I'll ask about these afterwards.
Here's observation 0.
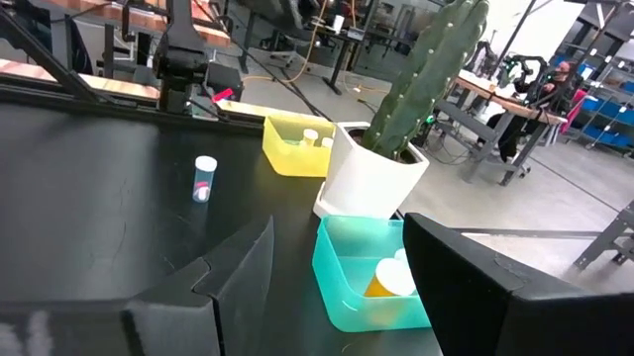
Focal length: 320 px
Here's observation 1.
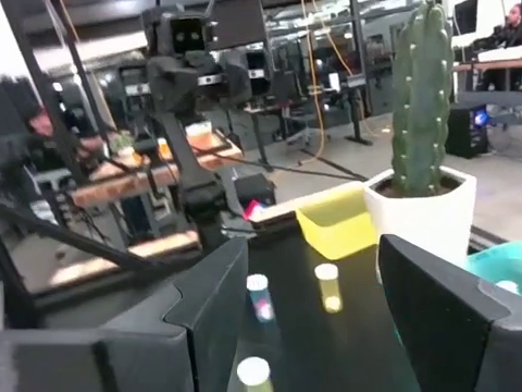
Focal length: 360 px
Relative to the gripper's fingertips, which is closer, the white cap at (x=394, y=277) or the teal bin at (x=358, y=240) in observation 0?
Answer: the white cap
